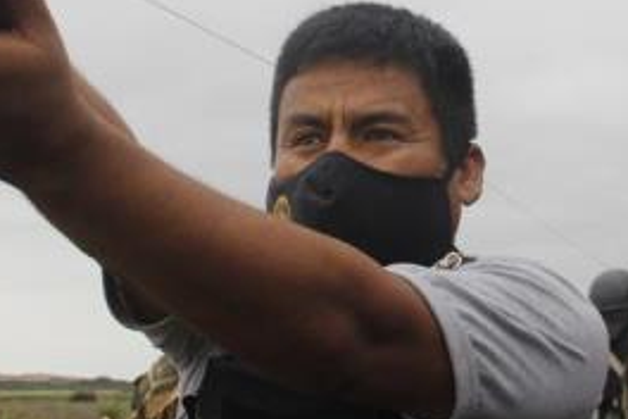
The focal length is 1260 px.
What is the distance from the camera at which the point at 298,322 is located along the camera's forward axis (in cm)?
127

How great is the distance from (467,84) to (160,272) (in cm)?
88

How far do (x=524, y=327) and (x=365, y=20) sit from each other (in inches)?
23.8

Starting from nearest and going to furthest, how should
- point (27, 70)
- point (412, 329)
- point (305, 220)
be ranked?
point (27, 70) < point (412, 329) < point (305, 220)

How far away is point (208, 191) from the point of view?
1239 mm

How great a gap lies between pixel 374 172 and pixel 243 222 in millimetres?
507

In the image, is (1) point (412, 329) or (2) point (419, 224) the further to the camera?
(2) point (419, 224)

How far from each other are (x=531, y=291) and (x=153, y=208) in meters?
0.58

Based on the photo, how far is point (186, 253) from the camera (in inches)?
47.3

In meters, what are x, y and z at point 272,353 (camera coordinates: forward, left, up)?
(1.29, 0.04, -0.14)

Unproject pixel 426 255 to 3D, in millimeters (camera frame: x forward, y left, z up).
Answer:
(1769, -159, -64)

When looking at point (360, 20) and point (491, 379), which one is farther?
point (360, 20)

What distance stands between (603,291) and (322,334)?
5720 millimetres

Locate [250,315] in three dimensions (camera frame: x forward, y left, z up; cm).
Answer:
(126, 6, -10)

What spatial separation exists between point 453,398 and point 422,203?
0.39 m

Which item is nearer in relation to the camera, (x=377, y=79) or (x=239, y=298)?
(x=239, y=298)

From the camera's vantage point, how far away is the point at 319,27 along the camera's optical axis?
1917 millimetres

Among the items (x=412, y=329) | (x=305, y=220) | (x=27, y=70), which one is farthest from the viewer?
(x=305, y=220)

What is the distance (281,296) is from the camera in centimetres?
126

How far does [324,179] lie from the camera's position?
1697 millimetres

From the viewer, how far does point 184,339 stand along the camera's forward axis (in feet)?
6.13

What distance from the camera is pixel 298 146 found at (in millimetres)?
1842

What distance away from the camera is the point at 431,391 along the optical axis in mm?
1412
